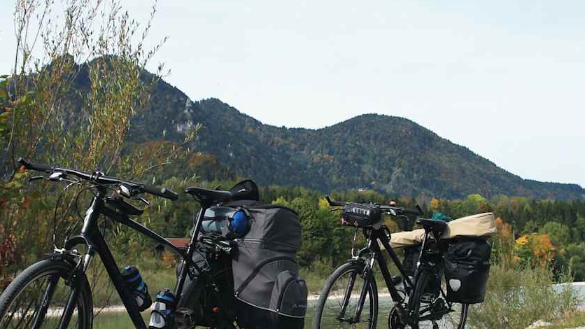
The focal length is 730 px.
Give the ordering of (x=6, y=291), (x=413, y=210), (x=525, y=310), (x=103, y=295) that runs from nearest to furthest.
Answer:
(x=6, y=291), (x=103, y=295), (x=413, y=210), (x=525, y=310)

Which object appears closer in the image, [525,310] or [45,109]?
[45,109]

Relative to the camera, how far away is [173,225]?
265 inches

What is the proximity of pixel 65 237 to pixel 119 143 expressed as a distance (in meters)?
0.88

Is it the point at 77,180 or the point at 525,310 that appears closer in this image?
the point at 77,180

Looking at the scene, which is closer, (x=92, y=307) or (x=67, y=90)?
(x=92, y=307)

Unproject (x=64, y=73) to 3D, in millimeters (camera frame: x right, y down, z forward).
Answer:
(-1819, -725, 5781)

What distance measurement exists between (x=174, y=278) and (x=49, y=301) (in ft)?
4.34

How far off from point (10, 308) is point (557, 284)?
11870 mm

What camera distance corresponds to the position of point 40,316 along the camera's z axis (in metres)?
3.76

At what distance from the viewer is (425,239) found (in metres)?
6.85

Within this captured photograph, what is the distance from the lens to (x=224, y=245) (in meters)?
4.61

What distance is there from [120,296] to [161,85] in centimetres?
286

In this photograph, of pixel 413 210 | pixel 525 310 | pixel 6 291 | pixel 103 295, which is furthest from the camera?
pixel 525 310

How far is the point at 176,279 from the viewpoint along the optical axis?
447 cm

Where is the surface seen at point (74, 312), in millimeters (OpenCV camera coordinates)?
(-1205, 818, 4005)

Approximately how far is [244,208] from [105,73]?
7.53ft

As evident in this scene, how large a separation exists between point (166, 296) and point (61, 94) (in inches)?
88.8

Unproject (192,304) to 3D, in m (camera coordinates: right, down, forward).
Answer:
(-0.62, 0.87, 4.50)

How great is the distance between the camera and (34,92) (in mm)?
5453

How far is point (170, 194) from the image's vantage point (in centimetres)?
413

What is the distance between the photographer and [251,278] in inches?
181

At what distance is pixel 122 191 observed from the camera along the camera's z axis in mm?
4090
